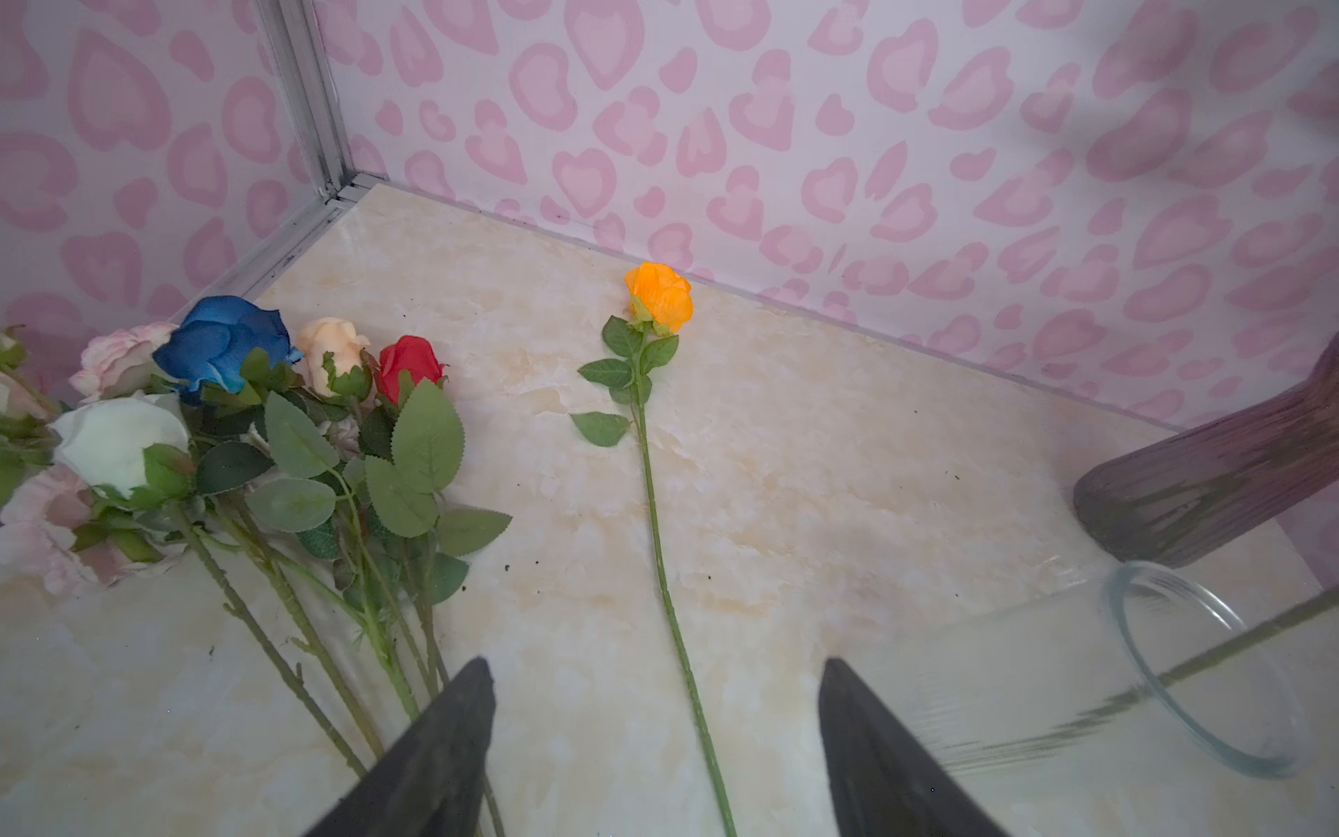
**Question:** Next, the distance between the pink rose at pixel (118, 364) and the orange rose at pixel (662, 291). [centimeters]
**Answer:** 38.3 centimeters

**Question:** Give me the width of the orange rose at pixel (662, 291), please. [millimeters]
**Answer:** 59 millimeters

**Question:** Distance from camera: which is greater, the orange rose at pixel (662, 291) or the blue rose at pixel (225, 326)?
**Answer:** the orange rose

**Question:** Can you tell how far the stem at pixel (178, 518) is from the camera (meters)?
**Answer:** 0.255 meters

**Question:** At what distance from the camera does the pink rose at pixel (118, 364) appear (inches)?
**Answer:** 10.7 inches

